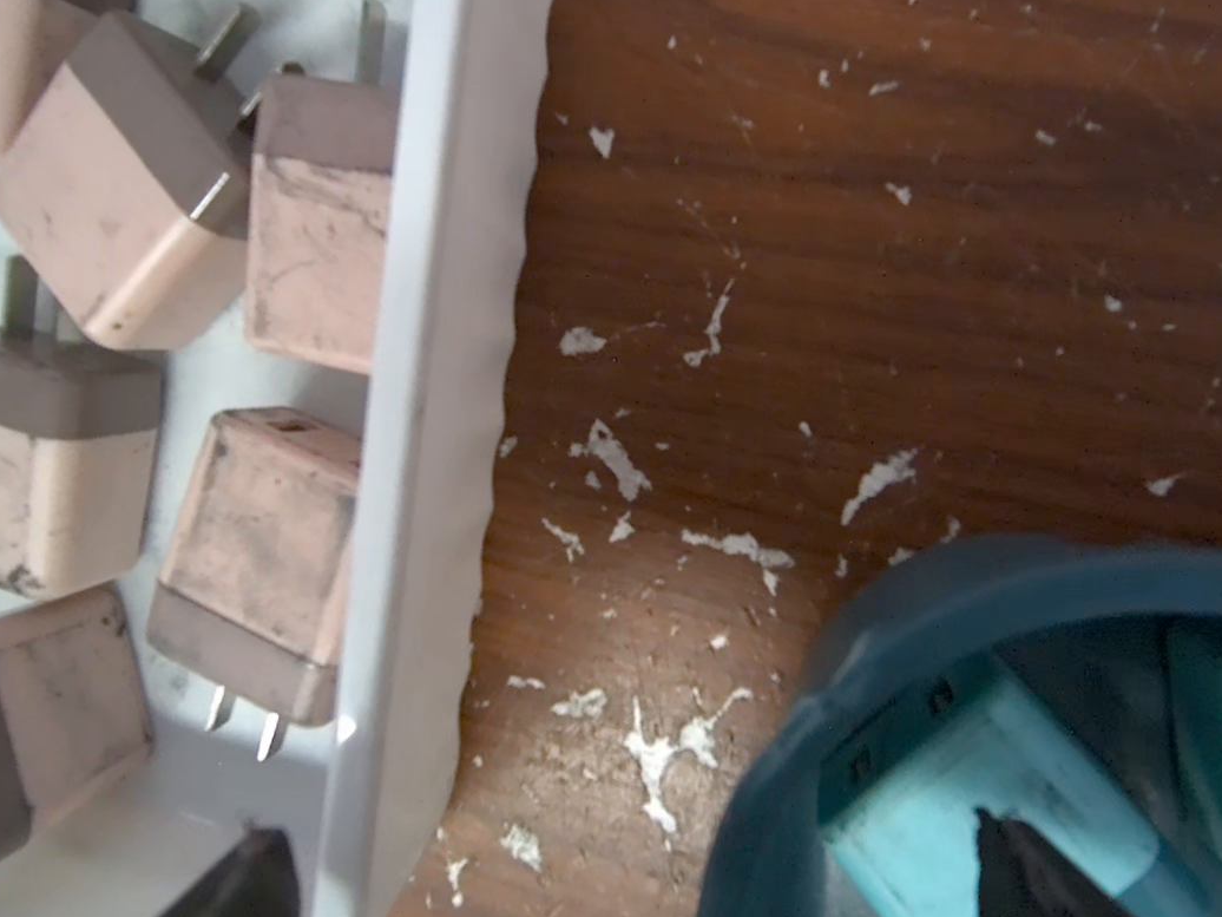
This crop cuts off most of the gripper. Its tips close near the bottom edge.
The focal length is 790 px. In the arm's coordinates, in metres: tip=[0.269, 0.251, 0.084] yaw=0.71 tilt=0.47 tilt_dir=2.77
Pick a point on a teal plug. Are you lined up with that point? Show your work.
Teal plug: pixel (964, 747)
Where the gripper would land: (695, 679)
Offset right in the image ≈ 0.044 m
Offset up in the image ≈ 0.004 m
Image right, in the arm's axes = (cos(yaw), sin(yaw)) = (cos(0.71), sin(0.71)) = (0.758, 0.652)
Image up, in the arm's axes = (-sin(yaw), cos(yaw)) = (-0.652, 0.758)
Move = offset right * image right + offset up * image up = 0.044 * (0.758, 0.652) + 0.004 * (-0.652, 0.758) = (0.031, 0.032) m
Goal = tip + move = (0.269, 0.251) + (0.031, 0.032) = (0.300, 0.283) m
Distance to move = sqrt(0.031^2 + 0.032^2) = 0.045 m
Lined up (within 0.02 m)? 0.045 >= 0.02, so no
